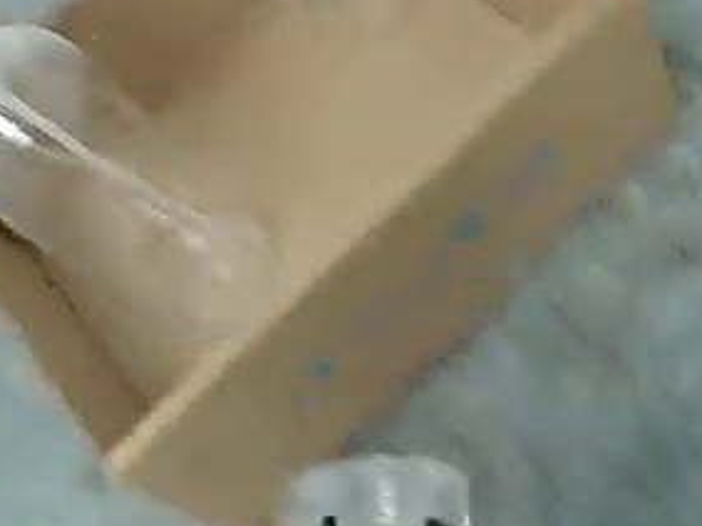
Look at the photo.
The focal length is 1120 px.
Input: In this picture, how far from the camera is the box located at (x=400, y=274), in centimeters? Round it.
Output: approximately 25 cm
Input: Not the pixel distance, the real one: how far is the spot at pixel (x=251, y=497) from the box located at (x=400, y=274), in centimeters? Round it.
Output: approximately 7 cm
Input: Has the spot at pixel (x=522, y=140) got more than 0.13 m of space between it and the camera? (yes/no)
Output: yes
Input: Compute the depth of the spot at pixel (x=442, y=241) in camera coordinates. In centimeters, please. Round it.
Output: approximately 25 cm
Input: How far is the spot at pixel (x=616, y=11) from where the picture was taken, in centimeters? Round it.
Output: approximately 24 cm
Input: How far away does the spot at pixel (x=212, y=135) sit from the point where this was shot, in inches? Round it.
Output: approximately 14 in
